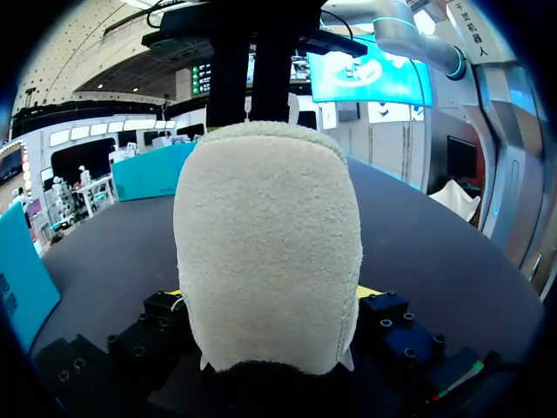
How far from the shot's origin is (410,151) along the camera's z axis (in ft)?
9.038

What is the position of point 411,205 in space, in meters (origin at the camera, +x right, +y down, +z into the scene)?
(0.263, -0.015, 0.291)

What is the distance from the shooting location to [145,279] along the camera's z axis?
0.518 ft

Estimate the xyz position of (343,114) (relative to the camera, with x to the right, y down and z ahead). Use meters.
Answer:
(1.988, -2.957, 4.688)

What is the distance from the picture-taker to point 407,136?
2729 millimetres

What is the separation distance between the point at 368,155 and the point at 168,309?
199.93 inches

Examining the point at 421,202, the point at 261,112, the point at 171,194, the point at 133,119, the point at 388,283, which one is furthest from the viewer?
the point at 133,119

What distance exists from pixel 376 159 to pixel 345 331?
4.813m

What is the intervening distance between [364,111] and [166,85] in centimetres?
659.0

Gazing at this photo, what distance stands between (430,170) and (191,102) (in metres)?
7.145

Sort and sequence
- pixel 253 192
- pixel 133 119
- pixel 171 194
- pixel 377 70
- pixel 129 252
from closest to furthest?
1. pixel 253 192
2. pixel 129 252
3. pixel 171 194
4. pixel 377 70
5. pixel 133 119

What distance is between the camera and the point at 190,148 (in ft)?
1.657

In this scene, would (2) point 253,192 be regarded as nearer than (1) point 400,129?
Yes

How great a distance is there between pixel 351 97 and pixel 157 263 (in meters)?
1.591

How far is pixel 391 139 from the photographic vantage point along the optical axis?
3274 mm

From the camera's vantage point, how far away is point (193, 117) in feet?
18.465

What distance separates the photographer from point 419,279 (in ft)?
0.430

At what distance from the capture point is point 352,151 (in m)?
4.905

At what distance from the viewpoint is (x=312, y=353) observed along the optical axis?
0.044 meters

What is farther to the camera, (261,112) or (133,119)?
(133,119)

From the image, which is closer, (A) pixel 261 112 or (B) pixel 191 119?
(A) pixel 261 112

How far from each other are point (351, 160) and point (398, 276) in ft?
2.467

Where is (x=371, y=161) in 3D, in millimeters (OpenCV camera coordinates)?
(2434, -1339, 4182)
